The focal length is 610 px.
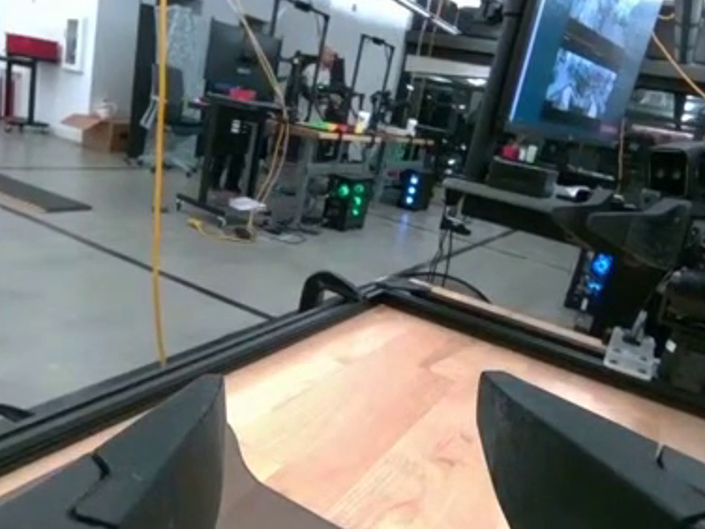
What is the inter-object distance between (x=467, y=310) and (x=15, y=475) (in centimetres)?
60.7

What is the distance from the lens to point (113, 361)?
2.113m

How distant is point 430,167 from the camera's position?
526.9 centimetres

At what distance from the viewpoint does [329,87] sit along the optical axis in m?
4.362

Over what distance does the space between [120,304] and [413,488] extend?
2.378m

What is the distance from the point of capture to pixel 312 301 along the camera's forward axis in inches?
30.12

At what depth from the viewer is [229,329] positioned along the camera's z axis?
2636 millimetres

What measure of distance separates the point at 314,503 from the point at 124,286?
8.557 feet

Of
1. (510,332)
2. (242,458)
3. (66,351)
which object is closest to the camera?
(242,458)

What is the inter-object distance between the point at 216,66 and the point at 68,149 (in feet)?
5.734

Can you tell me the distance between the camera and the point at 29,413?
0.407 meters

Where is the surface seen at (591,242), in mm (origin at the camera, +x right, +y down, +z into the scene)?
(224, -20, 599)

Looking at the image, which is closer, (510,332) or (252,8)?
(510,332)

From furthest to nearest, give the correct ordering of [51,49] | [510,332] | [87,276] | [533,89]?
[51,49] → [87,276] → [533,89] → [510,332]

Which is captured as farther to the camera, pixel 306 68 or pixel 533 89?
pixel 306 68

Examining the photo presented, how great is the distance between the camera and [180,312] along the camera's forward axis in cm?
269.3

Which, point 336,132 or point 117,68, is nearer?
point 336,132

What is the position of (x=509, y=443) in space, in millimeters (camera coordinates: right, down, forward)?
(24, 28, 96)

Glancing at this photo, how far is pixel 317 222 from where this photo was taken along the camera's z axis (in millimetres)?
4811

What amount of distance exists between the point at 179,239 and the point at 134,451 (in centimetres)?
382.8

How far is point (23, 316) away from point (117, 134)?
3784 millimetres

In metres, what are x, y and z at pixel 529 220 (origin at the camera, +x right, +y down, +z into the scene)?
(0.334, -0.083, 1.201)

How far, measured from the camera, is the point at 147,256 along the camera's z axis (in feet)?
10.468
